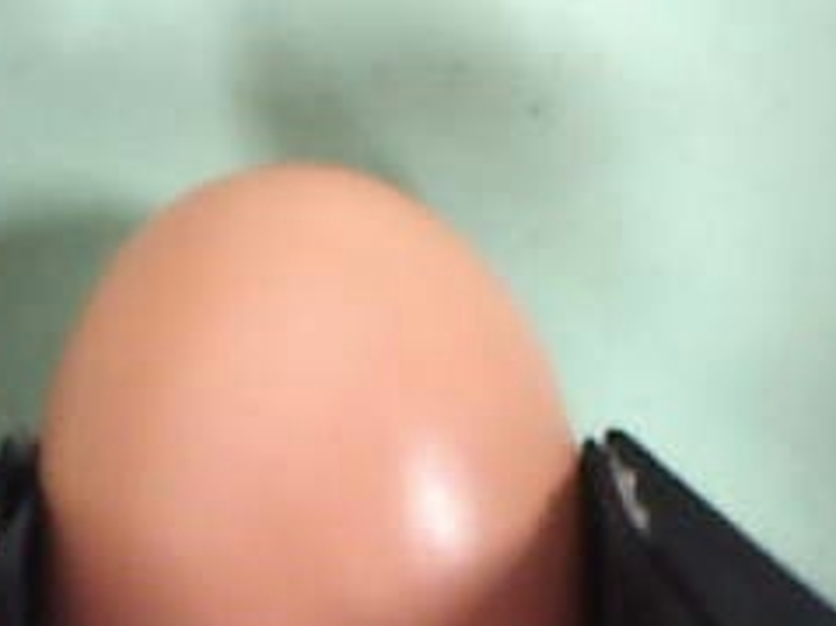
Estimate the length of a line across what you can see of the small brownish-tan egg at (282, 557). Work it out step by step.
Physical size ≈ 3.8 cm
Edge pixels: (51, 567), (579, 545)
Apparent size = √((579 − 51)² + (567 − 545)²) = 528 px
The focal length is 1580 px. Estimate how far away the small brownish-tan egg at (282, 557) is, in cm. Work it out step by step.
Distance from the camera = focal length × physical size / apparent size = 1580 × 3.8 / 528 = 11.4 cm
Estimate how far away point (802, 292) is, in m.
0.135
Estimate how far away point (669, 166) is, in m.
0.139
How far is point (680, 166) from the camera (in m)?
0.138
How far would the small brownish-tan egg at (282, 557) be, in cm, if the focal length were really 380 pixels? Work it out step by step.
Distance from the camera = focal length × physical size / apparent size = 380 × 3.8 / 528 = 2.7 cm
